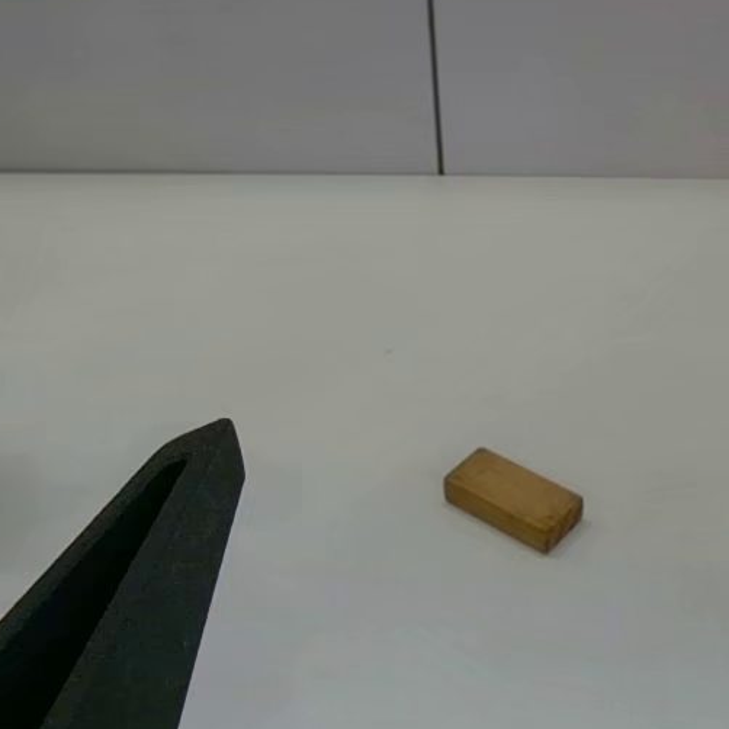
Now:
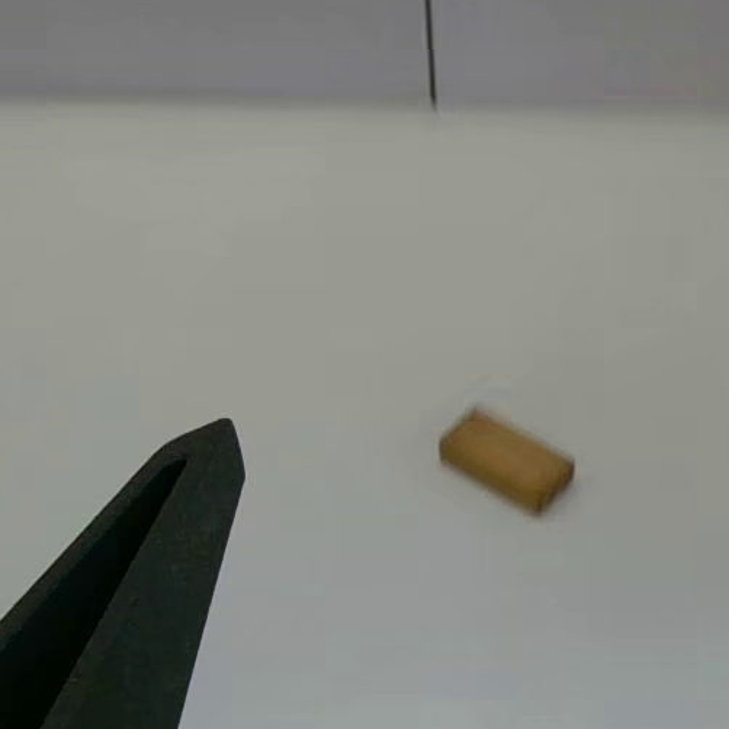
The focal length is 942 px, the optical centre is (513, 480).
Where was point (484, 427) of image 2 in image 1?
[490, 464]
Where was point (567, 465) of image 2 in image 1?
[576, 500]
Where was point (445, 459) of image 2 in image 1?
[449, 498]
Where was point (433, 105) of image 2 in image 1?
[438, 171]
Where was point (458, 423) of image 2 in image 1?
[463, 462]
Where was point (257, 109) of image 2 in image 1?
[258, 174]
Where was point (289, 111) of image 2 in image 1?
[290, 175]
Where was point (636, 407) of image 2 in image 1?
[647, 447]
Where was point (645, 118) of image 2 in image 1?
[646, 184]
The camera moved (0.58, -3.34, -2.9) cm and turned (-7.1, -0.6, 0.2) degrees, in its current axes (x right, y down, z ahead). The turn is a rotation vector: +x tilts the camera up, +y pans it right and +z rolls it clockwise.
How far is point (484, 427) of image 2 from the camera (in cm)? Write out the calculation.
Match in image 1: (490, 464)
Lens distortion: small
With the camera's turn undone = (490, 464) rotated by (7.1, 0.6, -0.2) degrees = (499, 346)
Parallax in y = 346 - 427 = -81 px
Pixels from centre = 346 - 480 = -134 px
Depth = (focal length * move down - pixels from centre * move ahead) / parallax = (942 * (-3.34) - (-134) * (-2.9)) / (-81) = (-3146.28 - 388.6) / (-81) = -3534.88 / (-81) = 43.6 cm
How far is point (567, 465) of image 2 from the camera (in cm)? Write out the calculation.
Match in image 1: (576, 500)
Lens distortion: small
With the camera's turn undone = (576, 500) rotated by (7.1, 0.6, -0.2) degrees = (586, 383)
Parallax in y = 383 - 465 = -82 px
Pixels from centre = 383 - 480 = -97 px
Depth = (focal length * move down - pixels from centre * move ahead) / parallax = (942 * (-3.34) - (-97) * (-2.9)) / (-82) = (-3146.28 - 281.3) / (-82) = -3427.58 / (-82) = 41.8 cm
